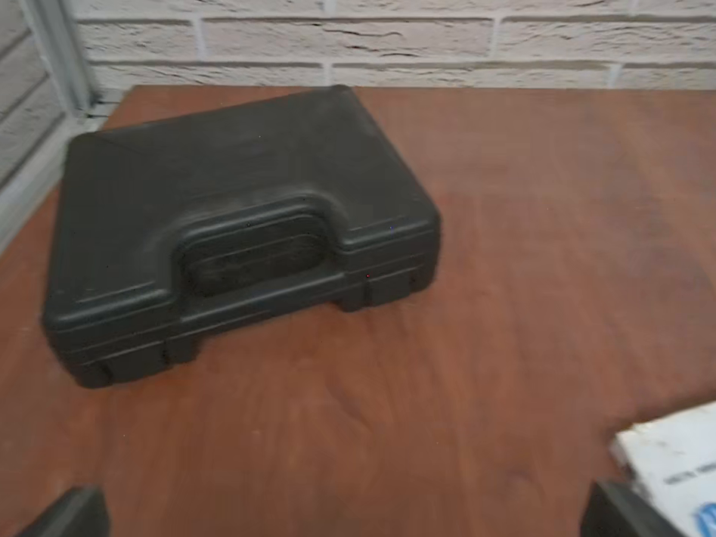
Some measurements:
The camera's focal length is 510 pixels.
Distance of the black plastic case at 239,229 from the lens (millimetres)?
317
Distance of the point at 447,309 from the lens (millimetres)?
341
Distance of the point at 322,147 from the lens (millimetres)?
360
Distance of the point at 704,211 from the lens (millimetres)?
401
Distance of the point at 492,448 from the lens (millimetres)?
281
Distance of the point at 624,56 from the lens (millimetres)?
548
